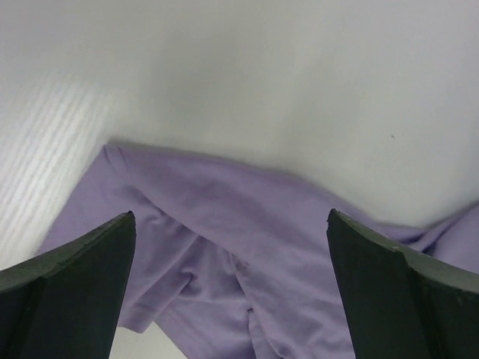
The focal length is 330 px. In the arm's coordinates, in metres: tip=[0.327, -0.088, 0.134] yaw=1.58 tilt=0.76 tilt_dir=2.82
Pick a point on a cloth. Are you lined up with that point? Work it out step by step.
Cloth: pixel (231, 285)
Spot straight below the gripper: (186, 177)
Offset right in the image ≈ 0.039 m
Offset up in the image ≈ -0.102 m
Image right, in the arm's axes = (cos(yaw), sin(yaw)) = (cos(1.58), sin(1.58)) = (-0.009, 1.000)
Image up, in the arm's axes = (-sin(yaw), cos(yaw)) = (-1.000, -0.009)
Move = offset right × image right + offset up × image up = 0.039 × (-0.009, 1.000) + (-0.102) × (-1.000, -0.009) = (0.102, 0.040) m
Target = tip + move = (0.327, -0.088) + (0.102, 0.040) = (0.429, -0.048) m
Distance to move = √(0.102² + 0.040²) = 0.110 m
Lined up (within 0.02 m)? 0.110 ≥ 0.02, so no
